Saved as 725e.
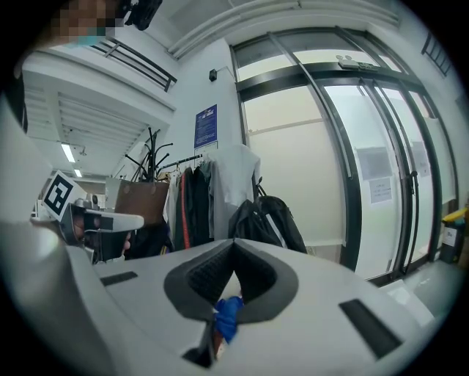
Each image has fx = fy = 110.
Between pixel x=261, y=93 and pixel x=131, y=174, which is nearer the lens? pixel x=131, y=174
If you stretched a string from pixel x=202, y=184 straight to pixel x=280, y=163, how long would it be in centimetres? It comes to 79.9 cm.
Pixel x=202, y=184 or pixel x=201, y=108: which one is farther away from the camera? pixel x=201, y=108
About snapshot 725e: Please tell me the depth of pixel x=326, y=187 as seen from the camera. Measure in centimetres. Close to 81.9 cm.
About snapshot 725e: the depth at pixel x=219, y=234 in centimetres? It's roughly 50.7 cm from the lens.
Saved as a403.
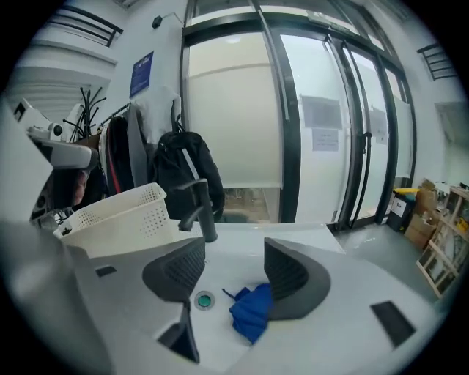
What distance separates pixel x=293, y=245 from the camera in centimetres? Pixel x=293, y=245 sits about 8.1 cm away.
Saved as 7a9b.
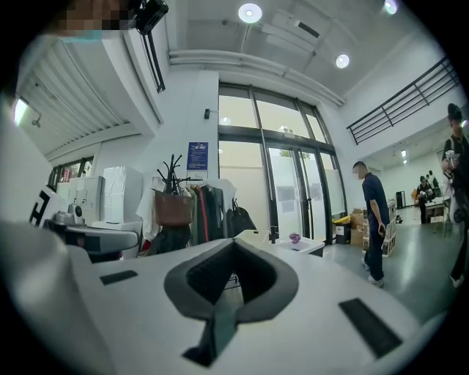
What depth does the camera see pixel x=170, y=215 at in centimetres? Roughly 80.1 cm.
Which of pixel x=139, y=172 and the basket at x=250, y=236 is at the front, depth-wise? The basket at x=250, y=236 is in front.
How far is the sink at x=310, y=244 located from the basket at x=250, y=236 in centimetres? approx 59.0 cm
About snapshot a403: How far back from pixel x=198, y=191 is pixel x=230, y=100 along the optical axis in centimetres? Something like 62.1 cm.
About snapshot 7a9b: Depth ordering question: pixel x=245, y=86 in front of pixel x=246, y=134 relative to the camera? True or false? false
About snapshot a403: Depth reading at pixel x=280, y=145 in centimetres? The depth is 91.9 cm.
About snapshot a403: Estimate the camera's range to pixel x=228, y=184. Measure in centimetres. Its depth is about 113.5 cm.
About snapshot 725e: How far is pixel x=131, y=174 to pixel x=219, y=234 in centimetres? It comes to 74.5 cm.
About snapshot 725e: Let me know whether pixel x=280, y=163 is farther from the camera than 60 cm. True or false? true
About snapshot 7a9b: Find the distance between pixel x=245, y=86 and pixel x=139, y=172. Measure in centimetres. It comes to 337.4 cm.
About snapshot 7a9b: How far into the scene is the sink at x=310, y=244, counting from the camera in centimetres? Around 82.0 cm.
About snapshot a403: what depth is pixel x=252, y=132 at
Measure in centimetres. 92.8 cm from the camera.
